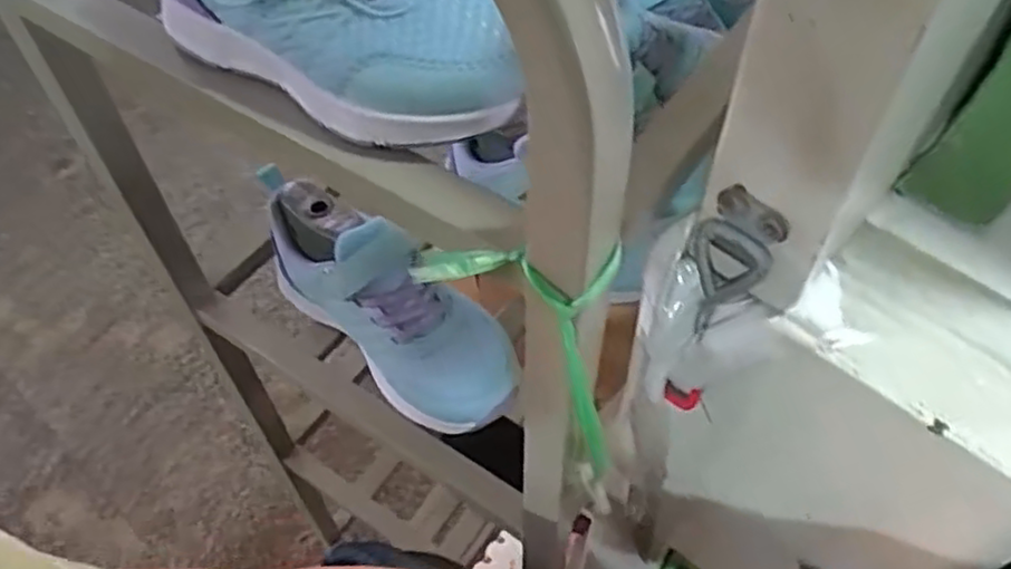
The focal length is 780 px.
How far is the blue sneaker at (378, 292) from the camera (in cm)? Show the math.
Opposite edges: (260, 169), (504, 415)
Actual span parallel to the image plane ≈ 20.5 cm
Span in the image = √((504 − 260)² + (415 − 169)²) = 346 px
Depth = focal length × actual span / span in the image = 780 × 20.5 / 346 = 46.2 cm
